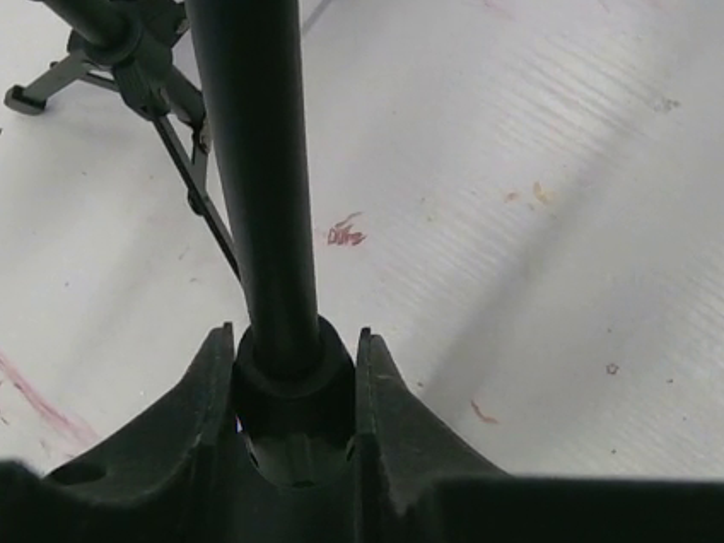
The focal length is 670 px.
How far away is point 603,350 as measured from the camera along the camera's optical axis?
0.847ft

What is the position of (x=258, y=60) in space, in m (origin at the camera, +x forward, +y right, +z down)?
(0.073, -0.011, -0.023)

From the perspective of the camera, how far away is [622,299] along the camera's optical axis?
0.260 meters

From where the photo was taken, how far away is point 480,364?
0.266 meters

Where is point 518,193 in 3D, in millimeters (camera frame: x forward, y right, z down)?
(273, 63, -31)

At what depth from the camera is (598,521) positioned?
0.033 metres

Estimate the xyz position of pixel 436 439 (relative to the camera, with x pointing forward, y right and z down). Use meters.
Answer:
(0.087, 0.010, 0.022)

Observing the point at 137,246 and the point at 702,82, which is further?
the point at 137,246

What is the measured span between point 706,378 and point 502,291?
8.0 centimetres

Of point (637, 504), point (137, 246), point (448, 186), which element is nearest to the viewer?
point (637, 504)

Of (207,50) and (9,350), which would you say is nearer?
(207,50)

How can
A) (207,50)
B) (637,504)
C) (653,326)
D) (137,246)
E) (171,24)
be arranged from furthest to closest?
1. (137,246)
2. (653,326)
3. (171,24)
4. (207,50)
5. (637,504)

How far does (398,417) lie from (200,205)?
0.174m

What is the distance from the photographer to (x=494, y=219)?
273 millimetres

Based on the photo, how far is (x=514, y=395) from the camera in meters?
0.261

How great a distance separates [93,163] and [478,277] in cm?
18.7

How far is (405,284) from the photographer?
275 millimetres

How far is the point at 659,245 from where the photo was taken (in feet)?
0.853

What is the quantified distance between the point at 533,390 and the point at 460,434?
33 mm

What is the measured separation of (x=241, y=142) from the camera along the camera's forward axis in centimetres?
8.1

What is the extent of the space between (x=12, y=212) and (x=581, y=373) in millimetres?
267

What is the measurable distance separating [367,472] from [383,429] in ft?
0.046

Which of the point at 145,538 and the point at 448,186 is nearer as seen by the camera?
the point at 145,538
